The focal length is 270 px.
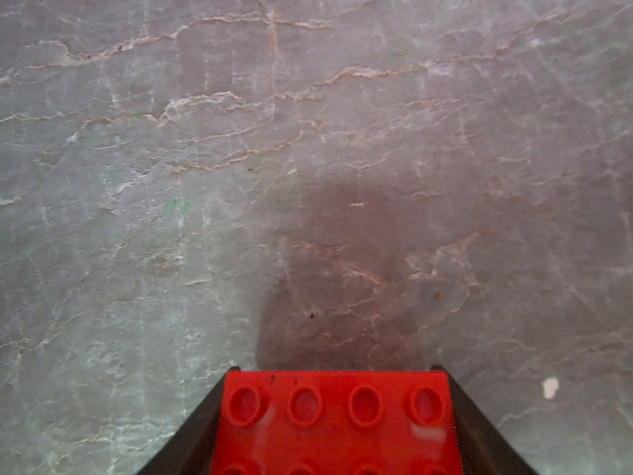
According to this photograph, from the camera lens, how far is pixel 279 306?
0.374 ft

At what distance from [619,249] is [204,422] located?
6.00 inches

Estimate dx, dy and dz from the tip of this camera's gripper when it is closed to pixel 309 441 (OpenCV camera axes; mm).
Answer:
(-10, -1, -27)

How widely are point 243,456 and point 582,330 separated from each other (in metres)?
0.123

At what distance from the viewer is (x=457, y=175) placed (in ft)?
0.354

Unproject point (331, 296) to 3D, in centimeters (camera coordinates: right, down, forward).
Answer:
(0.7, 2.3, 11.1)

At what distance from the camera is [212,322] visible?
11.8 centimetres

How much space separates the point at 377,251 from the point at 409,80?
0.240 feet

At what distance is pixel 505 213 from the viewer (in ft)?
0.338

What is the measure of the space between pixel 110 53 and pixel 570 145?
8.69 inches

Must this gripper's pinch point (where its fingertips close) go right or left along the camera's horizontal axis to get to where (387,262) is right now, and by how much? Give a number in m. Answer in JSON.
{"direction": "right", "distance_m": 0.022}

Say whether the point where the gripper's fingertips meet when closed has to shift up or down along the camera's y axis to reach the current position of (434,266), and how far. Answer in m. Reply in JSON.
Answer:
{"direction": "up", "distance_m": 0.038}

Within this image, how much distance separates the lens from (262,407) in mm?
72

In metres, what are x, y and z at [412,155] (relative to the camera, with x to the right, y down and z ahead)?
(0.042, -0.033, 0.112)

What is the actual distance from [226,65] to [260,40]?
0.066 feet

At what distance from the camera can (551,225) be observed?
3.93 inches

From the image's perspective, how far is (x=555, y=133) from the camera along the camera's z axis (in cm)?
10.3

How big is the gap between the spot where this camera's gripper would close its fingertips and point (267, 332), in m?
0.036

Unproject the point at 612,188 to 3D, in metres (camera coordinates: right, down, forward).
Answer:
(0.119, -0.018, 0.097)

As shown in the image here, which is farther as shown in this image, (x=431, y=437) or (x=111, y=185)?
(x=111, y=185)

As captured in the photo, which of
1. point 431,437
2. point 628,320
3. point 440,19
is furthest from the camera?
point 440,19

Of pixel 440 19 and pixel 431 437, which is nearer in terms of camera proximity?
pixel 431 437

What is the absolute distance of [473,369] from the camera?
9.9 centimetres

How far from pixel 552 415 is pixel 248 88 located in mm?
178

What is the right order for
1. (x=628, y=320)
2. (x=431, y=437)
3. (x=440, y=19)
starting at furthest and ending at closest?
(x=440, y=19) > (x=628, y=320) > (x=431, y=437)

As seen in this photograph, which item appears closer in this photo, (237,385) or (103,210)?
(237,385)

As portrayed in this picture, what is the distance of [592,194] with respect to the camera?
9.8 cm
